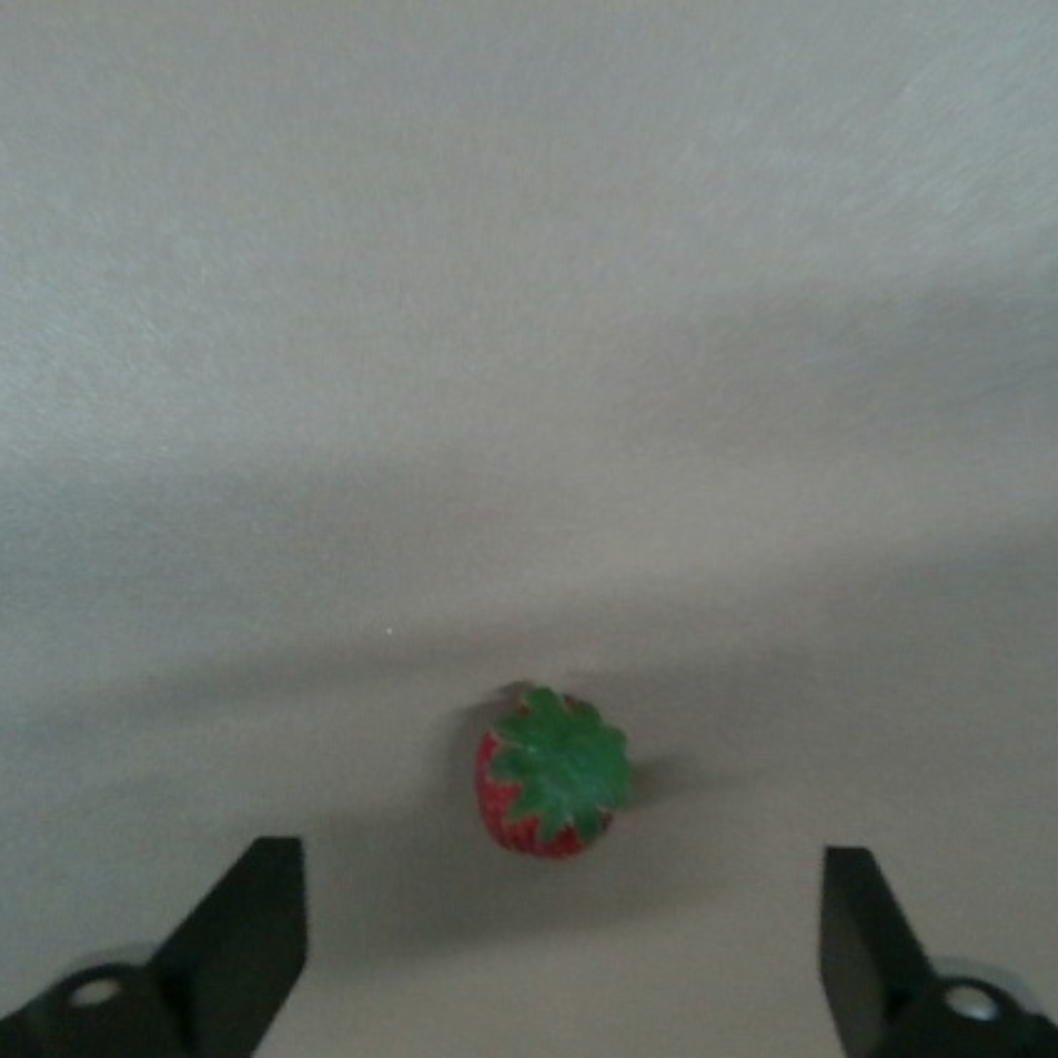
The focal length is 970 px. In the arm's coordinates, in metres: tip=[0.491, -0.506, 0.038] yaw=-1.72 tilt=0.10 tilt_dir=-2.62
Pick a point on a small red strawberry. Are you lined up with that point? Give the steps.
Small red strawberry: pixel (552, 767)
Going straight down, the gripper lands at: (563, 847)
Gap right in the picture ≈ -0.001 m
Gap up in the picture ≈ 0.016 m
Picture right, in the arm's axes = (cos(yaw), sin(yaw)) = (cos(-1.72), sin(-1.72)) = (-0.149, -0.989)
Picture up, in the arm's axes = (-sin(yaw), cos(yaw)) = (0.989, -0.149)
Move = gap right × picture right + gap up × picture up = -0.001 × (-0.149, -0.989) + 0.016 × (0.989, -0.149) = (0.016, -0.001) m
Target = tip + move = (0.491, -0.506) + (0.016, -0.001) = (0.507, -0.507) m
Distance to move = √(0.016² + (-0.001)²) = 0.016 m
Lined up (within 0.02 m)? 0.016 < 0.02, so yes
